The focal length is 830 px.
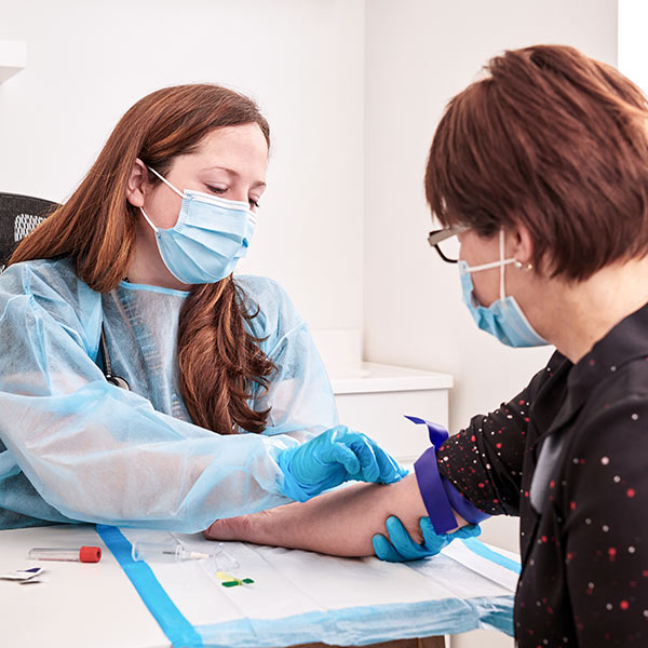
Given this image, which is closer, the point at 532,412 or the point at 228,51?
the point at 532,412

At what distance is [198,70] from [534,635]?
2260mm

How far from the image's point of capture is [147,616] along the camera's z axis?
885 mm

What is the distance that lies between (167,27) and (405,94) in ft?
2.55

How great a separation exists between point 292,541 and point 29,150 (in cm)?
176

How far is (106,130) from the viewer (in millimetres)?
2557

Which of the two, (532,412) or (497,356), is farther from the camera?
(497,356)

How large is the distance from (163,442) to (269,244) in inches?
67.7

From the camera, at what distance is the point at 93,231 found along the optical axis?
1.44 metres

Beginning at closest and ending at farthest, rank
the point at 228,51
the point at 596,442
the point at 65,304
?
the point at 596,442 < the point at 65,304 < the point at 228,51

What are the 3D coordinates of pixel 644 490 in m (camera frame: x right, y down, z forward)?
(0.25, 0.13, 0.65)

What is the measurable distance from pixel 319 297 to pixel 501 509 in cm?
185

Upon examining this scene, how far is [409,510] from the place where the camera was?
110cm

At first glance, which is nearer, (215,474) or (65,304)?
(215,474)

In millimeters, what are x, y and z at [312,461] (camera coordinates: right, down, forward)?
(-14, 171, 1035)

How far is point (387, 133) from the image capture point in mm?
2775

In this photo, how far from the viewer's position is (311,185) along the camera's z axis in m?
2.84

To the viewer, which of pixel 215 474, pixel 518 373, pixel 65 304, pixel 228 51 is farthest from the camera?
pixel 228 51

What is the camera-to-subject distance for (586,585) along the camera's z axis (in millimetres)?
681

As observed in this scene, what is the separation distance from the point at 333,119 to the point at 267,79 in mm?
264

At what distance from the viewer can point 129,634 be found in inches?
32.9

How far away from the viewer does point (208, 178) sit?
4.68 feet

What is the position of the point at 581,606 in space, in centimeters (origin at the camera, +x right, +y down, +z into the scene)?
(21, 23, 69)
